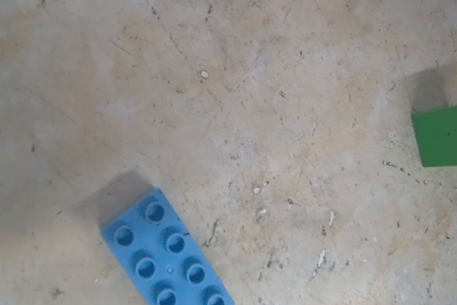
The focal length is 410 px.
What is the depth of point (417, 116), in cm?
24.9
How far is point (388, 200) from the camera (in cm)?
24.4
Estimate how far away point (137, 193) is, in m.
0.200
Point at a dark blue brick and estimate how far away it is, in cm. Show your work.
Location: (147, 236)
Endpoints: (138, 291), (199, 250)
Span in the image = √((199 − 138)² + (291 − 250)²) = 73 px
True span ≈ 3.1 cm
Depth = focal length × true span ÷ span in the image = 410 × 3.1 ÷ 73 = 17.4 cm
